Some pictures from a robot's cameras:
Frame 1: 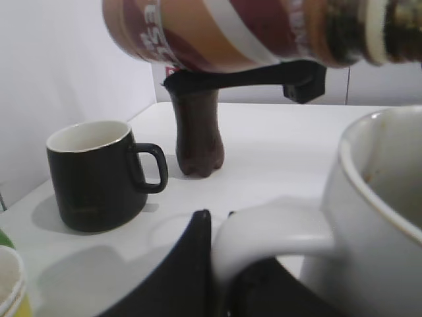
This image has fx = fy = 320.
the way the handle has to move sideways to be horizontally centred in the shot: right.
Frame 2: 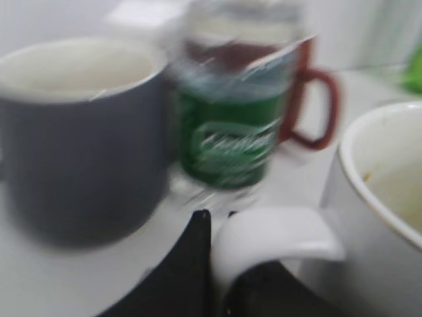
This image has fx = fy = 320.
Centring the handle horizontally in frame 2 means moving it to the left.
